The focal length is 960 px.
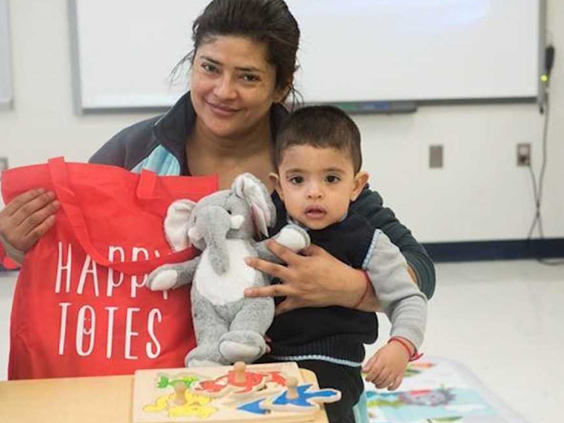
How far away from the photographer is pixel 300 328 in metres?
1.35

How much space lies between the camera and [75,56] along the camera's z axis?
14.7 ft

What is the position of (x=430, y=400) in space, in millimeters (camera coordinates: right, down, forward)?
(497, 631, 3213)

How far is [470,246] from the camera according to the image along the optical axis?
4841mm

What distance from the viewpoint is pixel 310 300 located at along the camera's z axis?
4.36 feet

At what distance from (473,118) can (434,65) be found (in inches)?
13.4

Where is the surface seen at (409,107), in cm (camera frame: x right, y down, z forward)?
(61, -50, 461)

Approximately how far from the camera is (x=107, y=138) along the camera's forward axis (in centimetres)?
457

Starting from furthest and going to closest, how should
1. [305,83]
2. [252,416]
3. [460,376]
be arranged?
1. [305,83]
2. [460,376]
3. [252,416]

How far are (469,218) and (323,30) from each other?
3.91ft

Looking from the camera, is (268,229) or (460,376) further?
(460,376)

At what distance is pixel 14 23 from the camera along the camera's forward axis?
4471 millimetres

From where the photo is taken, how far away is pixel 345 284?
1325mm

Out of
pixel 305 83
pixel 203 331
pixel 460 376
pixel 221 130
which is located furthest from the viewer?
pixel 305 83

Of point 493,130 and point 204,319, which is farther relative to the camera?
point 493,130

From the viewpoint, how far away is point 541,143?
4741 millimetres

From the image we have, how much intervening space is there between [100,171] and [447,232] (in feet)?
11.9

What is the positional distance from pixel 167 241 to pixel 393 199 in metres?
3.50

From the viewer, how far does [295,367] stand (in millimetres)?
1160

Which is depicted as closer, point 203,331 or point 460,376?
point 203,331

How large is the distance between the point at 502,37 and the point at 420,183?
0.80 m

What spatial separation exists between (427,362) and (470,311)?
614 millimetres

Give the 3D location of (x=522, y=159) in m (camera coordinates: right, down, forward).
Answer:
(1.19, -0.26, 4.76)
